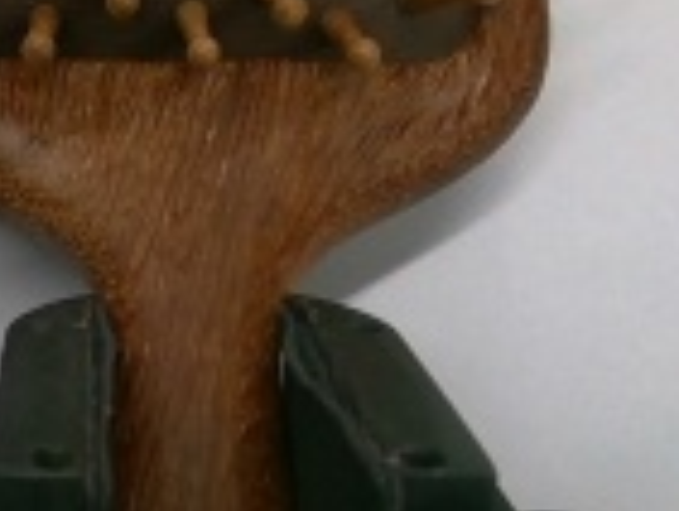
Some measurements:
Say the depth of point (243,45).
3.9 inches
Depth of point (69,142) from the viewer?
3.6 inches
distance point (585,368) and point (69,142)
2.7 inches
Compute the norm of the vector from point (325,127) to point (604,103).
2.2 inches
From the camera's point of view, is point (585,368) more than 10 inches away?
no
